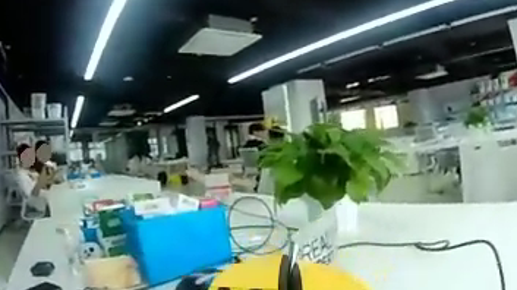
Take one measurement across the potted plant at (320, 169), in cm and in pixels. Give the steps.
Physical span ≈ 30.6 cm
Endpoints: (274, 188), (385, 143)
Span in the image = sqrt((385 - 274)^2 + (188 - 143)^2) = 120 px
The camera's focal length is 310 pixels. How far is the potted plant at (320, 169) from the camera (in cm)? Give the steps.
Distance = focal length * physical span / span in the image = 310 * 30.6 / 120 = 79.0 cm
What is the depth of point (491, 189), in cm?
232.1
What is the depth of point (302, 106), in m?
5.209
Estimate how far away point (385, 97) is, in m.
5.120
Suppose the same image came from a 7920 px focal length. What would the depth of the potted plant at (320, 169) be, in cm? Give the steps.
Distance = focal length * physical span / span in the image = 7920 * 30.6 / 120 = 2019.6 cm
